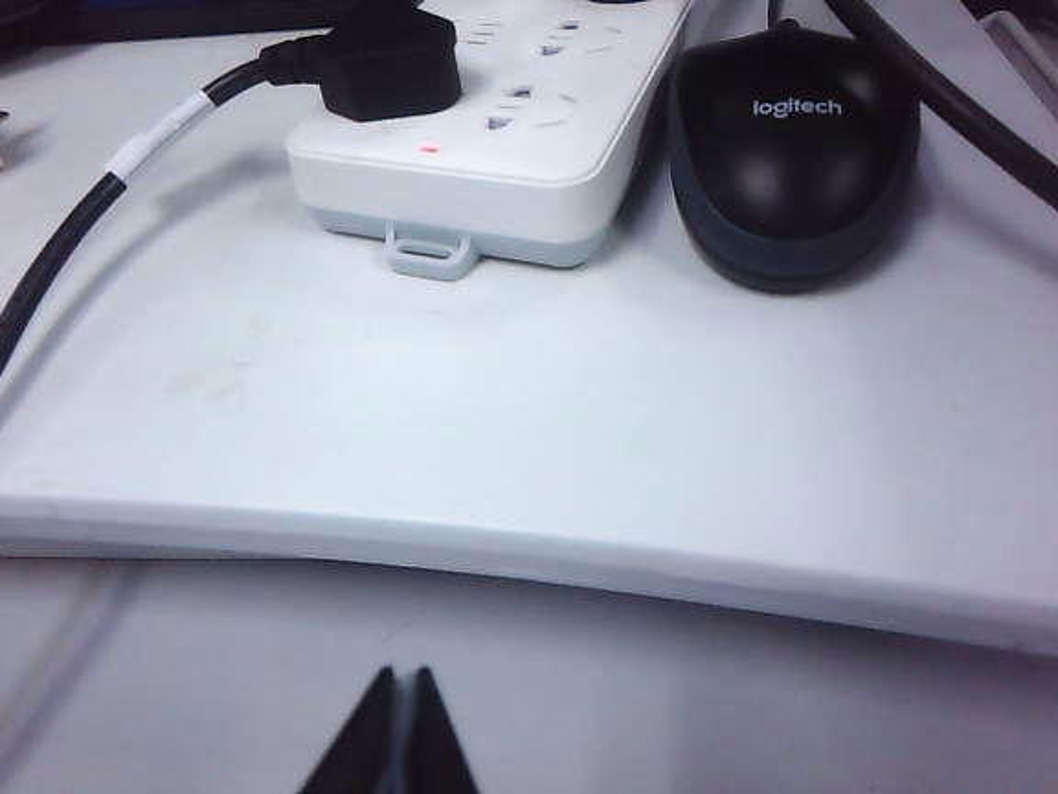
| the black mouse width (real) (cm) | 6 |
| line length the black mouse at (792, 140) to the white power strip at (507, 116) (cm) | 7 |
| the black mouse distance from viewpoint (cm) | 19 |
